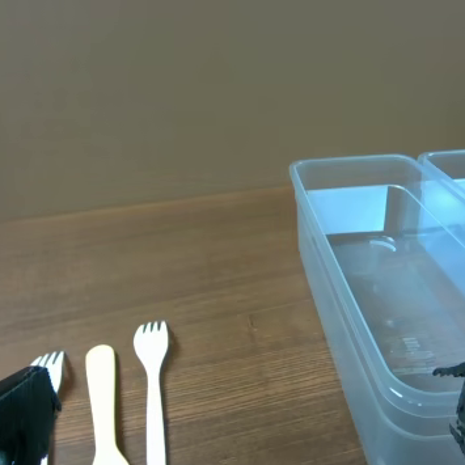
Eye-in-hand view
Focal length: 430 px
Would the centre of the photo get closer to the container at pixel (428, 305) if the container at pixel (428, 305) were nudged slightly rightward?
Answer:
No.
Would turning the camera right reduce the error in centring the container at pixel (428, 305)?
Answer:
Yes.
